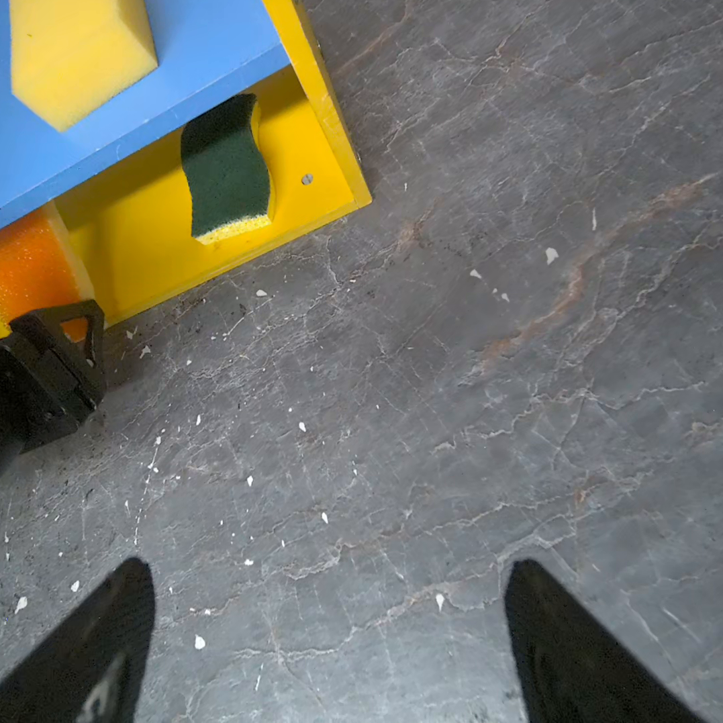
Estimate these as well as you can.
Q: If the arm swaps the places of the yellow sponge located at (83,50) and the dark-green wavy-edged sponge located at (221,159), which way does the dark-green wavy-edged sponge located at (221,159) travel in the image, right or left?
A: Left.
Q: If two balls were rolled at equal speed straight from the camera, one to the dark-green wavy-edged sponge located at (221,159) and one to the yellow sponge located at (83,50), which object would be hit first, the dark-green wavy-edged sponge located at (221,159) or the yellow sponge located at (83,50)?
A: The yellow sponge.
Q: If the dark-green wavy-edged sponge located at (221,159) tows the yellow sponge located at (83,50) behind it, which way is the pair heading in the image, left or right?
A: Right.
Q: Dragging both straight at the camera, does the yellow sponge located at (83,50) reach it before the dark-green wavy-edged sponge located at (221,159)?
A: Yes.
